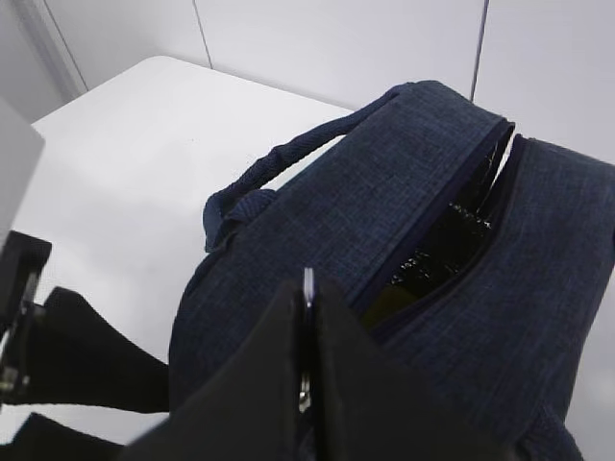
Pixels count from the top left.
Operator: what depth is the spot at 486,276 at
Robot: About 189mm.
Operator: Say how much deeper the spot at 327,116 sits than the spot at 146,303.
Robot: About 178mm.
Operator: What's the range from the camera to the spot at 268,201?
Robot: About 209mm.
Operator: Find the real distance, not the image one, between the spot at 50,215 and the spot at 173,270.
Robot: About 191mm.
Operator: From the camera's point of view, is the spot at 173,270 more than 600mm away?
Robot: No.
Operator: Please report the distance between the lens and the spot at 83,102.
Robot: About 727mm.
Operator: Depth reading at the spot at 50,215?
Robot: About 539mm.
